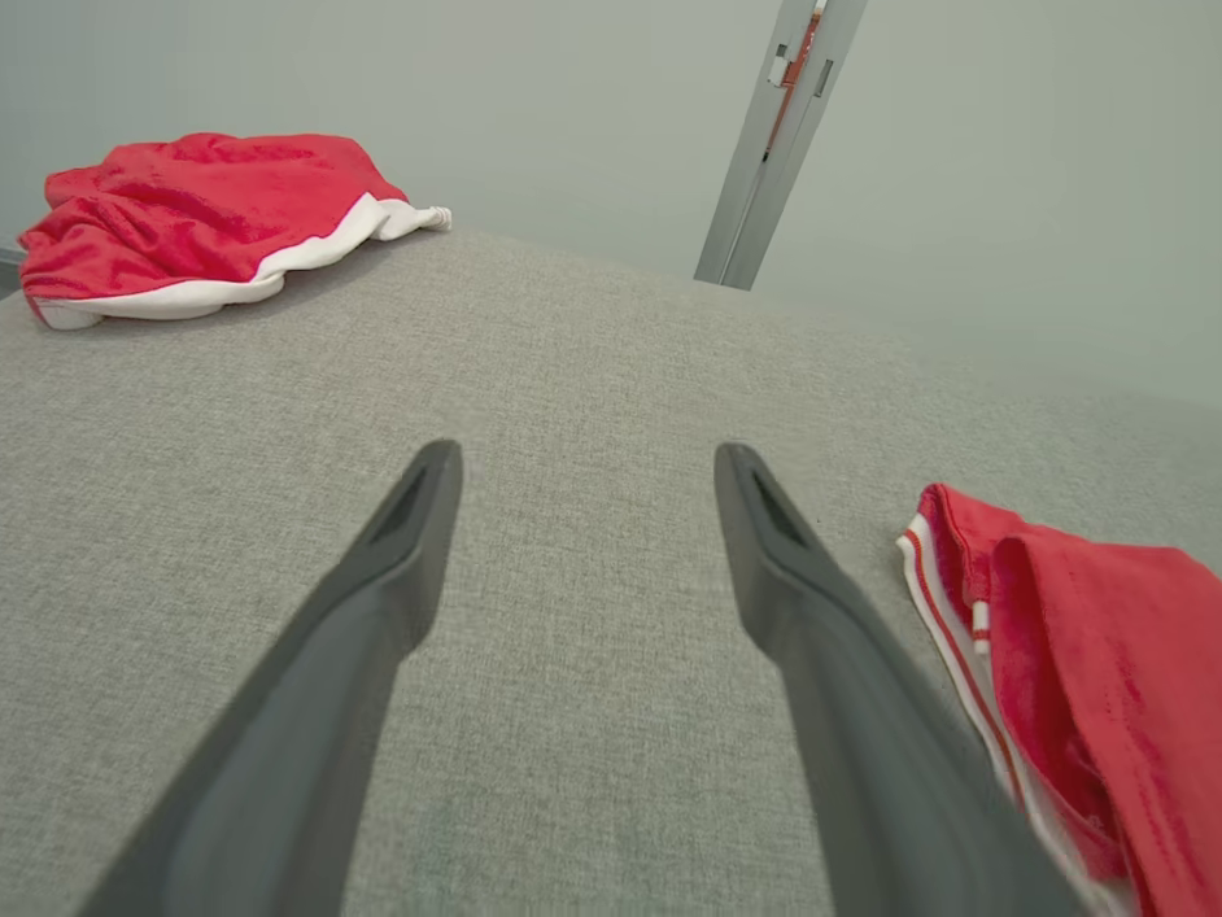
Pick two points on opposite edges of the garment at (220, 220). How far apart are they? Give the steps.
Physical span: about 21.1 cm
Opposite edges: (28, 251), (402, 192)
Apparent span = sqrt((402 - 28)^2 + (251 - 192)^2) = 379 px
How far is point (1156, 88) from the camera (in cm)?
59.7
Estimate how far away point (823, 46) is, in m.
0.614
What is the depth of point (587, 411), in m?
0.282
